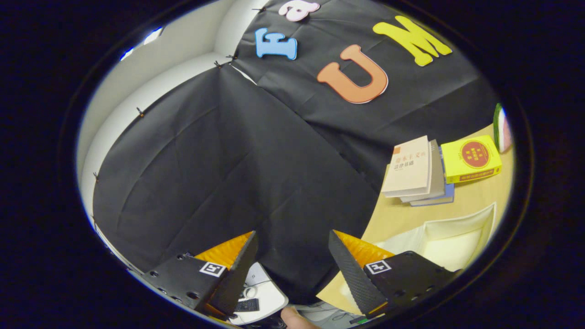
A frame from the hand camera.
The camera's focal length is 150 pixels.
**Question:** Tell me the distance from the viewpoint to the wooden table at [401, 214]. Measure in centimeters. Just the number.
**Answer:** 39.6

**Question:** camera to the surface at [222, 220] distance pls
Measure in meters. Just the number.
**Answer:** 0.687

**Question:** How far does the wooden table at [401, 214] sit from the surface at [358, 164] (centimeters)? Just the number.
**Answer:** 54.1

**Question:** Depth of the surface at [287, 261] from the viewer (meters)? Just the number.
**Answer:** 0.724

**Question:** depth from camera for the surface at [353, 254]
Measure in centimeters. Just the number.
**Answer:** 8.8

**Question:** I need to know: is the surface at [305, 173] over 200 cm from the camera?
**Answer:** no

